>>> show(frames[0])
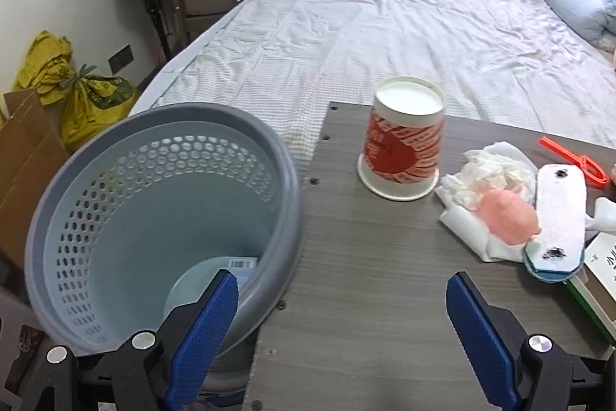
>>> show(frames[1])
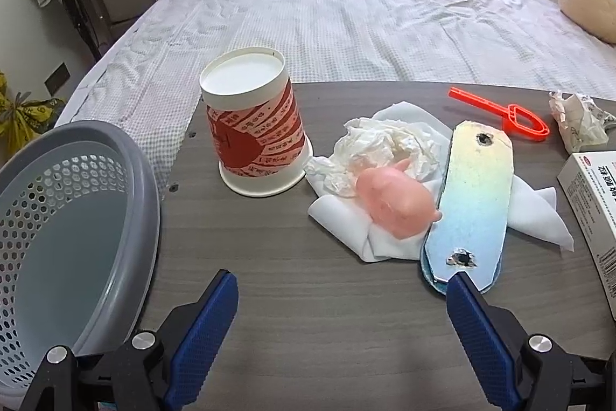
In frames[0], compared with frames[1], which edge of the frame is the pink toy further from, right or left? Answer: left
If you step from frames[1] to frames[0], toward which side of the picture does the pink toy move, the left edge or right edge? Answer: right edge
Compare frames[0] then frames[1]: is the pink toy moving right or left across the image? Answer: left
